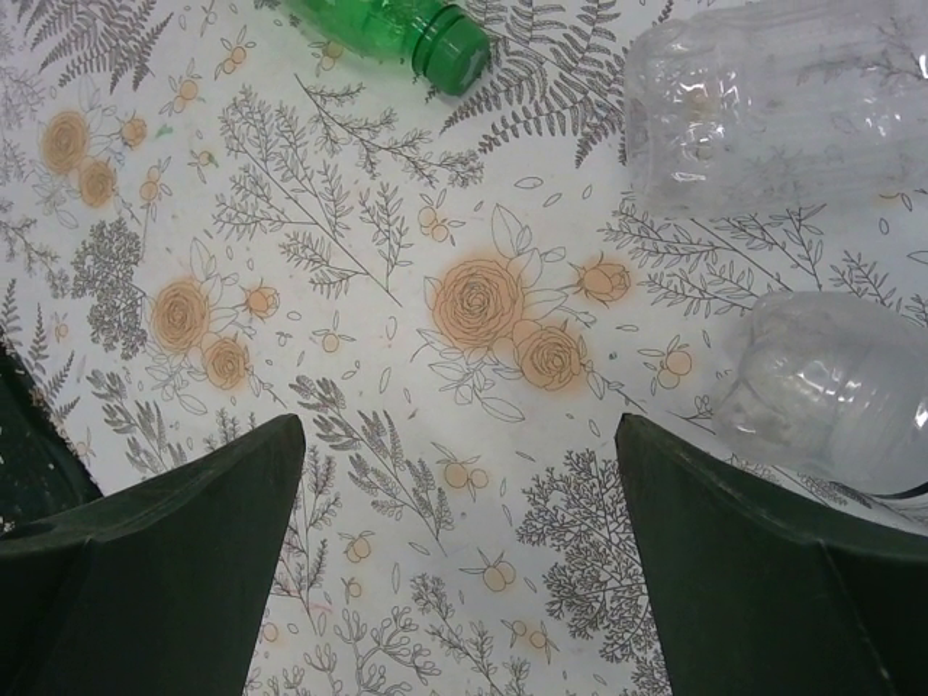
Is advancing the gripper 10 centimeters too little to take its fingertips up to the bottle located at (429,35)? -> Yep
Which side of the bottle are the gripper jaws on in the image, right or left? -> Right
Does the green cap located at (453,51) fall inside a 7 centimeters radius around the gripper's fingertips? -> Nope
